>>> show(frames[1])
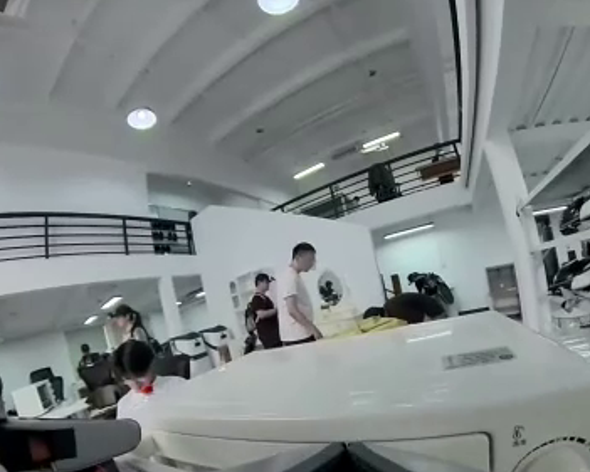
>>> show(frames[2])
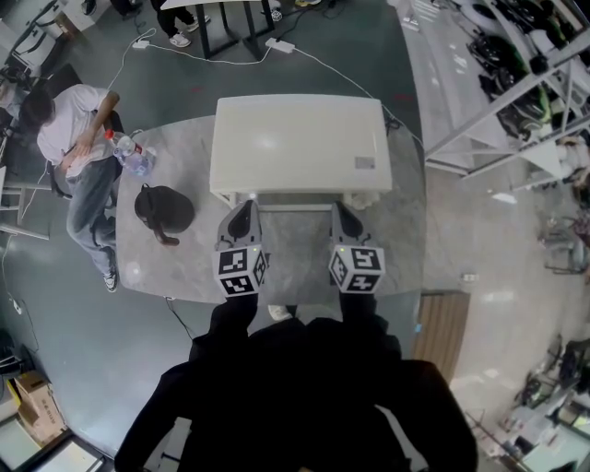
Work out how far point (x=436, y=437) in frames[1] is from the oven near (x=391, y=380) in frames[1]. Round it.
6 centimetres
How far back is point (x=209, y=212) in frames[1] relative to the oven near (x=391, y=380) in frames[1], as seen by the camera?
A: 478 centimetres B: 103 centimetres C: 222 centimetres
A
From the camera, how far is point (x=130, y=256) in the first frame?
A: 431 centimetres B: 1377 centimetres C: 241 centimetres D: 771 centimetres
A
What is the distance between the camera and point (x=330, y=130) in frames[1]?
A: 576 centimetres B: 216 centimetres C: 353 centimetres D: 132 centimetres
A
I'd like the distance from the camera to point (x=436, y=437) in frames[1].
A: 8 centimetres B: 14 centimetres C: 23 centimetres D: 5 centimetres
A
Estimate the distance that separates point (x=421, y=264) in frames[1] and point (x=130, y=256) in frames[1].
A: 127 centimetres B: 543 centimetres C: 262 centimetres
B
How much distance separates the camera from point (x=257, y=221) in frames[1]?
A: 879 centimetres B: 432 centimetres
B
